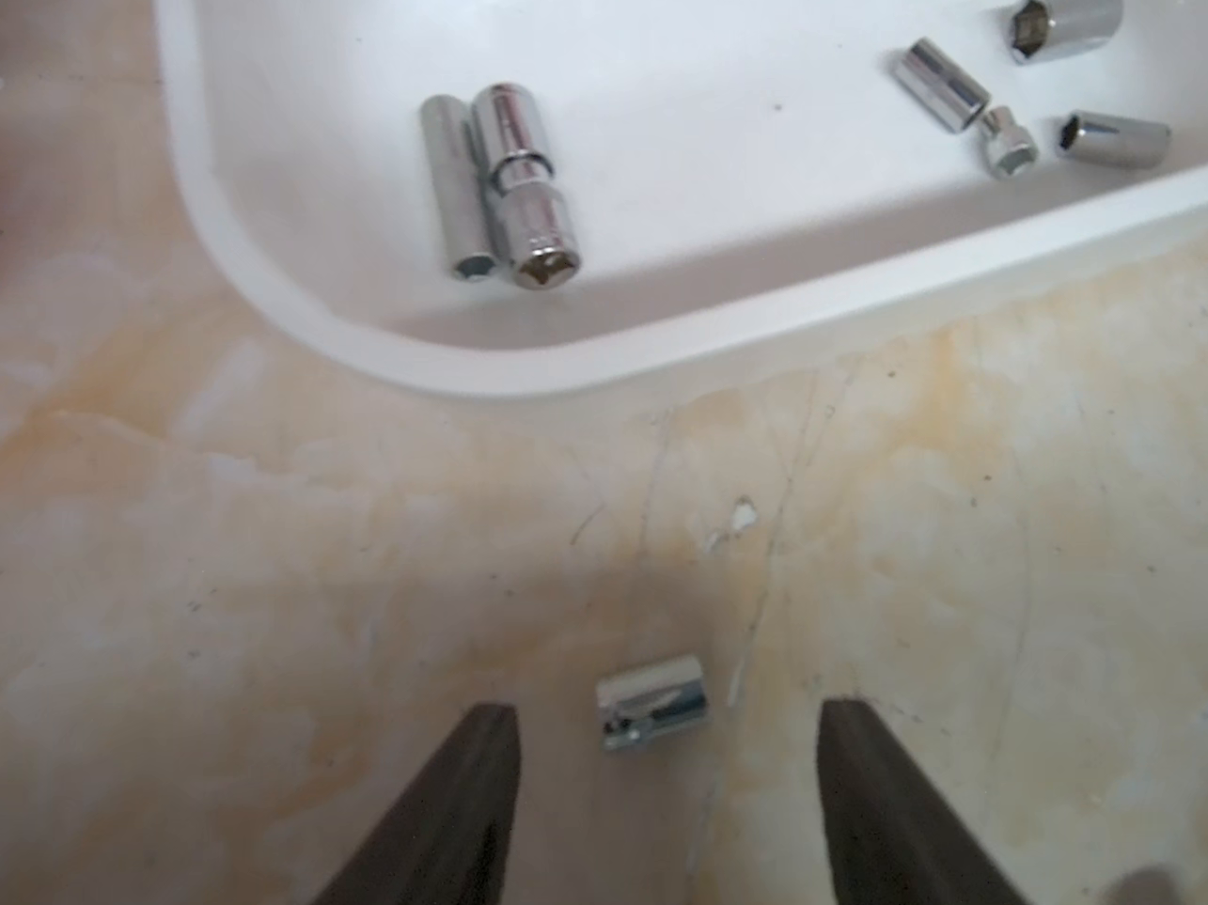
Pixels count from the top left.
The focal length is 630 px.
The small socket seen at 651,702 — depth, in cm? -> 12.1 cm.
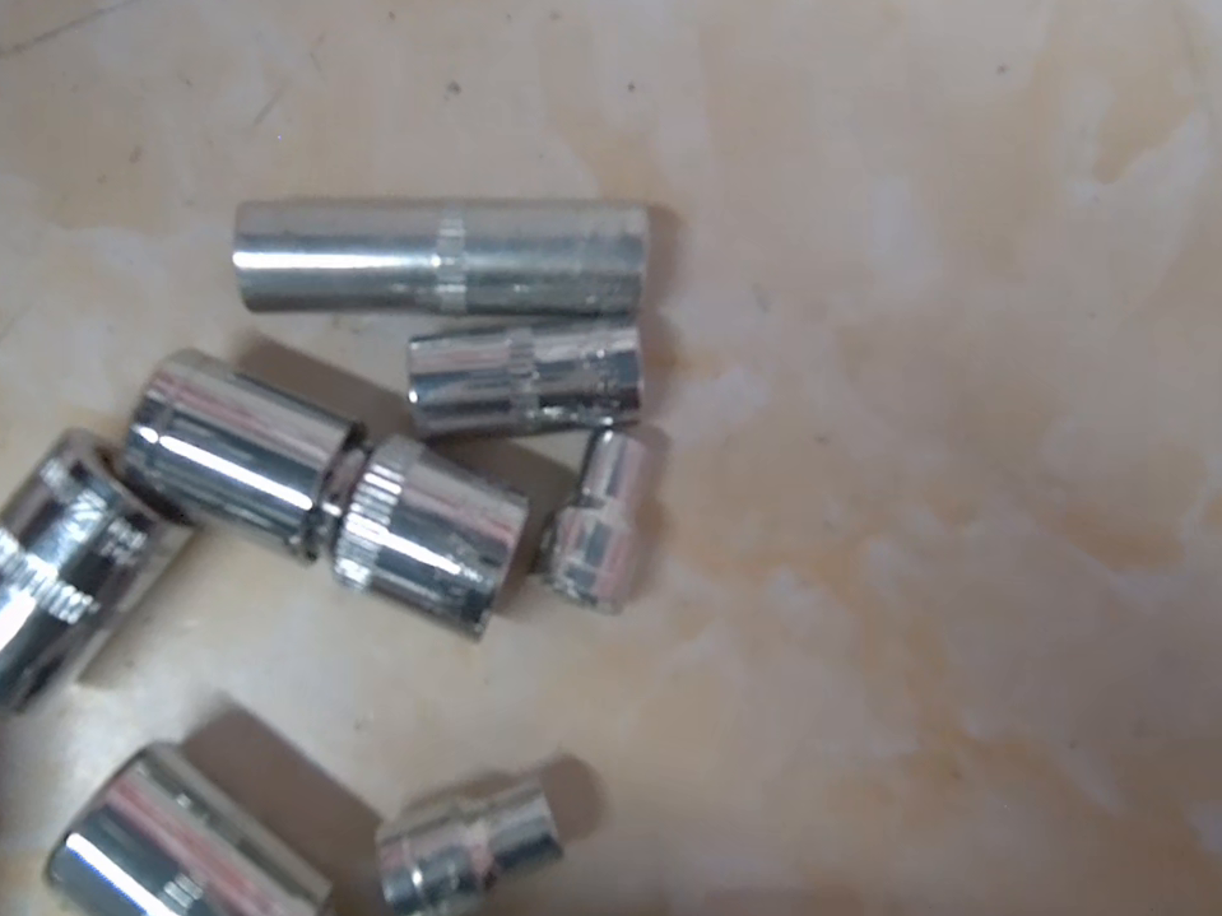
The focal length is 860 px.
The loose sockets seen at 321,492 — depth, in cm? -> 9.2 cm.
